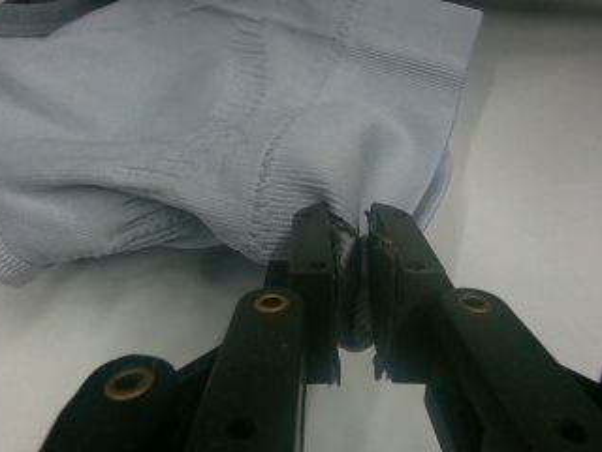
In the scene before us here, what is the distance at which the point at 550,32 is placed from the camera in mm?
225

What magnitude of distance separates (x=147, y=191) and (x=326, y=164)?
0.166ft

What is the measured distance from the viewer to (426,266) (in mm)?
80

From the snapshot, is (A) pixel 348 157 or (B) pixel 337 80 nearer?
(A) pixel 348 157

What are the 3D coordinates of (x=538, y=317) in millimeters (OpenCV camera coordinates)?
(89, 34, 149)

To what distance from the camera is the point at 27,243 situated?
0.399 feet

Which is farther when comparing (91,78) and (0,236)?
(91,78)

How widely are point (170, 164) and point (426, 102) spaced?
10.2 centimetres

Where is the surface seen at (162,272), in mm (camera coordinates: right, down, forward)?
(-55, 18, 165)

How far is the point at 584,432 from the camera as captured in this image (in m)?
0.05

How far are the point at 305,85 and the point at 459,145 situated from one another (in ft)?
0.26

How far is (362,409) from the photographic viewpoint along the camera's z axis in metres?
0.14

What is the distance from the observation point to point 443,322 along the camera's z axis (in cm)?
6.9

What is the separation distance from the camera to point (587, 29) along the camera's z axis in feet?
0.74

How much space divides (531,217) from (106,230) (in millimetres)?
162

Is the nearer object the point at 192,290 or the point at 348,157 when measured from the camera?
the point at 348,157

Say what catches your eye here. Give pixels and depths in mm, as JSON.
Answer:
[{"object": "blue cloth", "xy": [194, 132], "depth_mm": 144}]

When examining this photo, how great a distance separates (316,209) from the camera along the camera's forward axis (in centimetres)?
10.6
